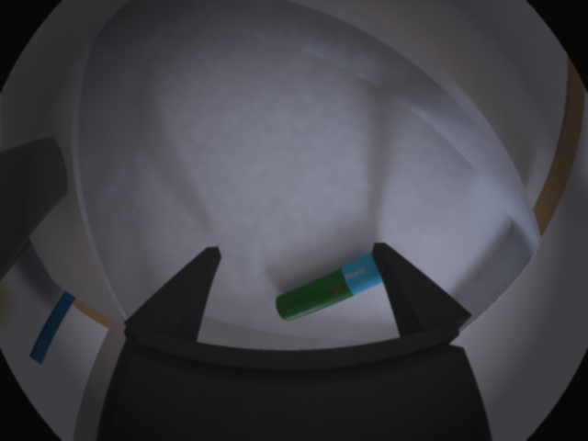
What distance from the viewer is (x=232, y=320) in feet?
0.48

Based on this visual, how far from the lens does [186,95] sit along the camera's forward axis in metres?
0.06

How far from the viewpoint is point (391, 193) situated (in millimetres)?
89

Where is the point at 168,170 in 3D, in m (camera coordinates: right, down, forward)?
(-0.059, -0.024, 0.079)

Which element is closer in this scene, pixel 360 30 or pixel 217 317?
pixel 360 30

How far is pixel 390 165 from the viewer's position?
8.1cm

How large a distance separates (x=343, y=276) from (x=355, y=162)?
5.9cm

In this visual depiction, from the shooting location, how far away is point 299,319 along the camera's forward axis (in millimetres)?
146

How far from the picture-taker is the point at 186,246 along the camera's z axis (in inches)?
4.09

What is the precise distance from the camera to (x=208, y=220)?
9.5cm

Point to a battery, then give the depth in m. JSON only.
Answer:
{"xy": [329, 288], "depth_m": 0.103}

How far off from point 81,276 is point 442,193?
1.170ft

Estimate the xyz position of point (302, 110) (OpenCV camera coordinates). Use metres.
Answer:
(0.003, -0.042, 0.069)

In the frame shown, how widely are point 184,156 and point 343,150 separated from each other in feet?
0.23

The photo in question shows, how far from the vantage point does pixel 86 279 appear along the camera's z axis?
138 mm

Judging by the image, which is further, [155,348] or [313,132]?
[313,132]

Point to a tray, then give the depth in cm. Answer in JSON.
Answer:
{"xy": [286, 165], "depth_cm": 8.1}

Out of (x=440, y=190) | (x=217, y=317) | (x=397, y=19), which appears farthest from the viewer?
(x=217, y=317)

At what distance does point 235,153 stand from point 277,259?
0.06 m
